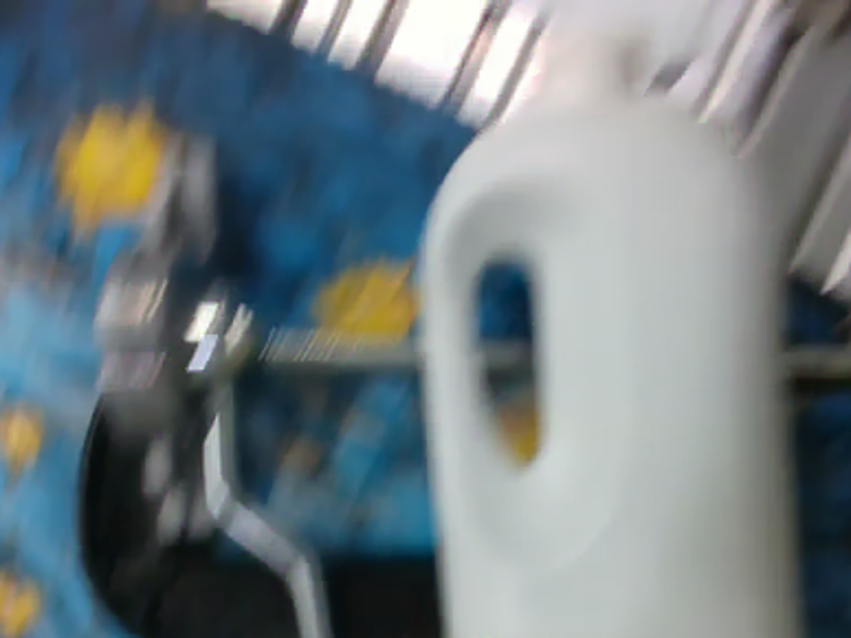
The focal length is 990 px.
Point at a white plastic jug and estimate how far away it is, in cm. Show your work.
Pixel: (619, 542)
Edges: (425, 387), (780, 365)
Apparent size = sqrt((780 - 425)^2 + (387 - 365)^2) = 356 px
True size ≈ 12.3 cm
Distance from the camera = focal length * true size / apparent size = 990 * 12.3 / 356 = 34.2 cm
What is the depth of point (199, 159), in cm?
40.0
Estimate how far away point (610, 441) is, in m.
0.324
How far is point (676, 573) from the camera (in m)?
0.319
